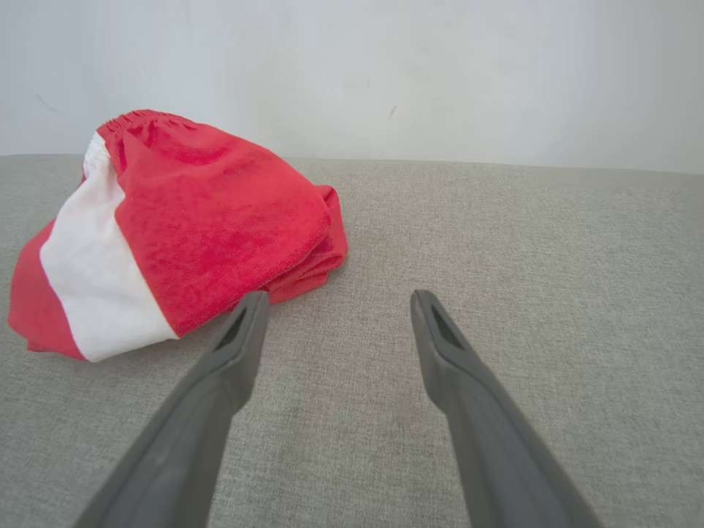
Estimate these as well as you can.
Prompt: How far does the spot at (439, 286) lie from the point of view of this shot?
A: 8 inches B: 5 inches C: 4 inches D: 2 inches
Response: A

Prompt: Could you estimate how far the spot at (11, 259) is from the camera?
A: 9 inches B: 6 inches
Response: A

Prompt: How far is the spot at (45, 252) from where the picture was taken?
A: 3 inches B: 6 inches
Response: B

Prompt: So is the spot at (146, 285) further from the camera than 8 inches, would you say?
A: No B: Yes
Response: A

